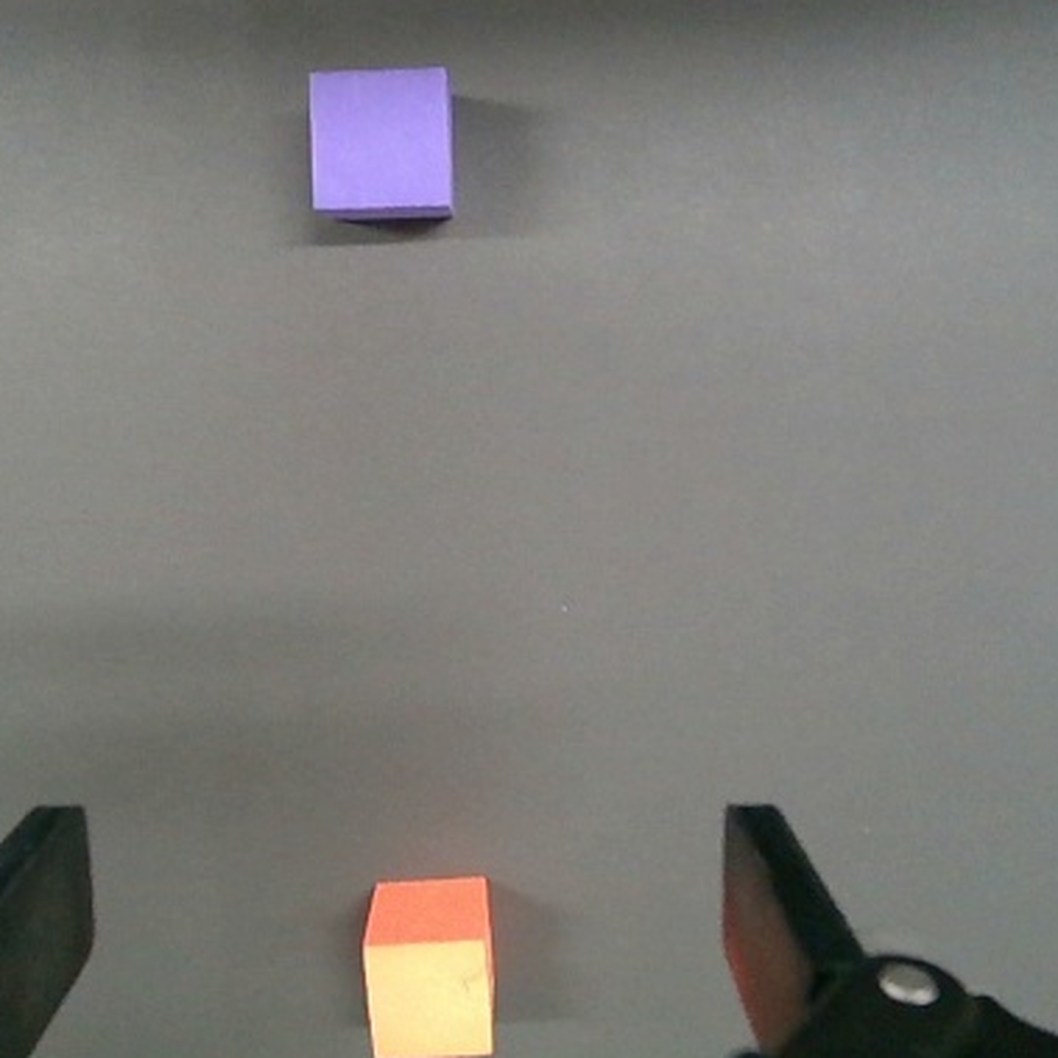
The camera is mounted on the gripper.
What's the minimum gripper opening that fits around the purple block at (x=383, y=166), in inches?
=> 2.4
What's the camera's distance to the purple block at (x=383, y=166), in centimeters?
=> 47.7
